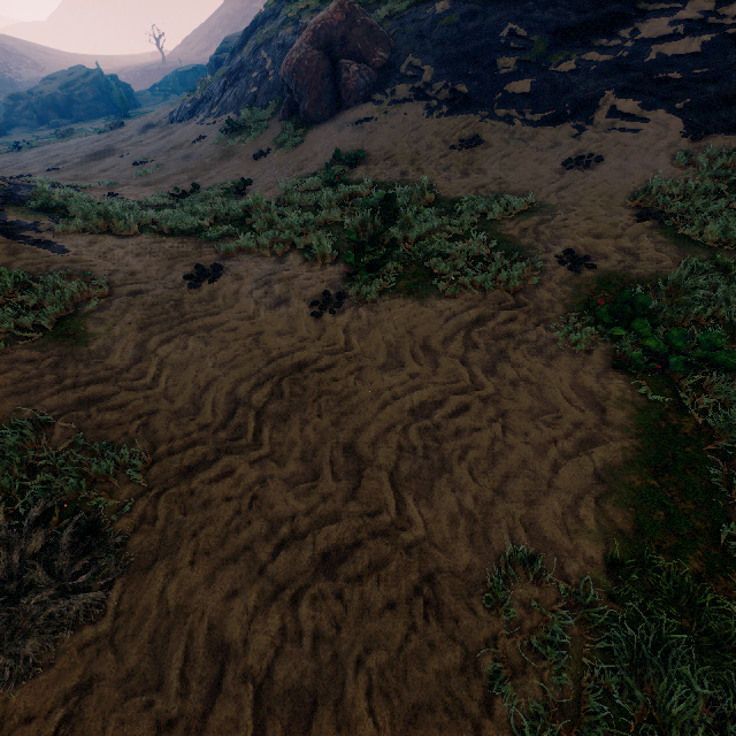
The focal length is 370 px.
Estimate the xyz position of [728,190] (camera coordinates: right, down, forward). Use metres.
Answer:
(5.09, -2.51, 5.20)

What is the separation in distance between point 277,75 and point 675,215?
1661 centimetres

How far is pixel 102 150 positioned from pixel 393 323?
2490 cm

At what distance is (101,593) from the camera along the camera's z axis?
2.30 m

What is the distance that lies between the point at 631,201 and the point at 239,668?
721 centimetres

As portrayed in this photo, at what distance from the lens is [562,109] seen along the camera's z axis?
8.05 metres

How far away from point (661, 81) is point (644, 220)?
444 cm

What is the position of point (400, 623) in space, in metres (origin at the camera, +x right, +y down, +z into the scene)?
(0.18, 1.39, 2.00)

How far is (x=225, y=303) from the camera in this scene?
4.79m

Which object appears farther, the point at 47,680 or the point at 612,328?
the point at 612,328

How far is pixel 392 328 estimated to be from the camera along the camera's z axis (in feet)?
13.4

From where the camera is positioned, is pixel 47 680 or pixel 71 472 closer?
pixel 47 680

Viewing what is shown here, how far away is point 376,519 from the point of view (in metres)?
2.47

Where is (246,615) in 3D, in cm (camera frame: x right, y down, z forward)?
(-71, 146, 216)

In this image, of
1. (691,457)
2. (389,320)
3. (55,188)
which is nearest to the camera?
(691,457)

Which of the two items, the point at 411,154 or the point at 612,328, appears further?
the point at 411,154

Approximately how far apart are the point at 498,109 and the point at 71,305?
9.79m

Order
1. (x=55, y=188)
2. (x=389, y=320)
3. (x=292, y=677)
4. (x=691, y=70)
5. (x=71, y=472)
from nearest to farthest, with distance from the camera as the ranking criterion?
(x=292, y=677)
(x=71, y=472)
(x=389, y=320)
(x=691, y=70)
(x=55, y=188)

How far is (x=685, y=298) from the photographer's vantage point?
3424mm

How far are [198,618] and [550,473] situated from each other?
242 centimetres

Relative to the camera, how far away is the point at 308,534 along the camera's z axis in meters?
2.47

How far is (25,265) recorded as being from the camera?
16.9 ft

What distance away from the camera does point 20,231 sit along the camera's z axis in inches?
231
